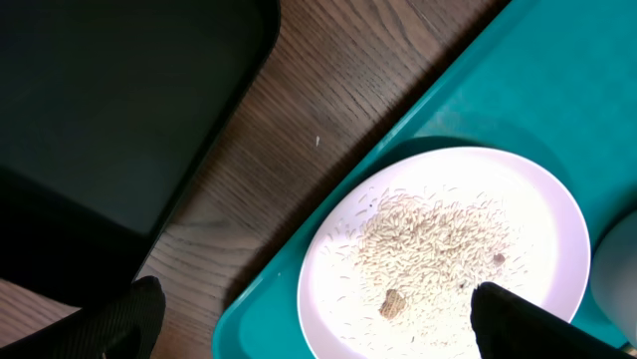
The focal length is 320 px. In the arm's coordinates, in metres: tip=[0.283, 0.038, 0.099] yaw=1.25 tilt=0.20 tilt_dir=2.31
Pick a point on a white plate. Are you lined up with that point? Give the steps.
White plate: pixel (479, 170)
Going straight down, the gripper lands at: (301, 186)
Offset right in the image ≈ 0.106 m
Offset up in the image ≈ 0.012 m
Image right, in the arm's axes = (cos(yaw), sin(yaw)) = (cos(1.25), sin(1.25)) = (0.315, 0.949)
Image up, in the arm's axes = (-sin(yaw), cos(yaw)) = (-0.949, 0.315)
Move = offset right × image right + offset up × image up = 0.106 × (0.315, 0.949) + 0.012 × (-0.949, 0.315) = (0.022, 0.104) m
Target = tip + move = (0.283, 0.038) + (0.022, 0.104) = (0.305, 0.142) m
Length of the move = √(0.022² + 0.104²) = 0.106 m
Lined up (within 0.02 m)? 0.106 ≥ 0.02, so no
